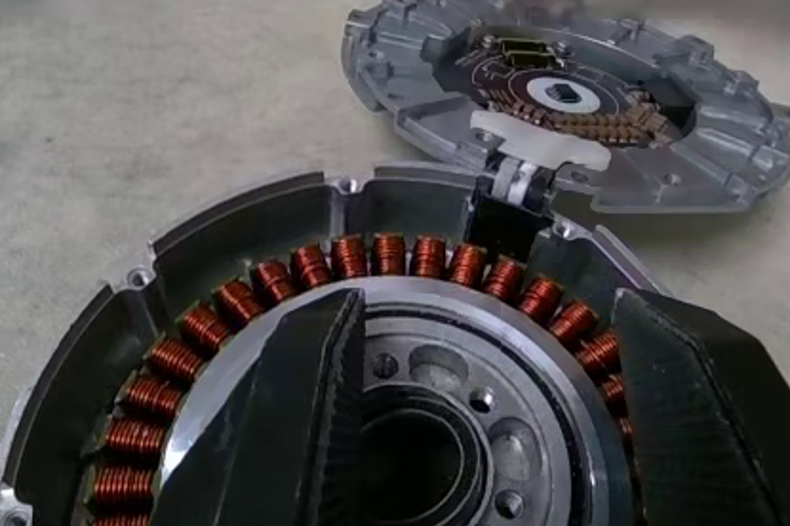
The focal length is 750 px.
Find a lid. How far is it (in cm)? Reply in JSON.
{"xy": [520, 75], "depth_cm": 16.3}
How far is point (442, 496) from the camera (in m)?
0.095
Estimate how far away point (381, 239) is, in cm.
11.8
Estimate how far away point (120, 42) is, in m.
0.173
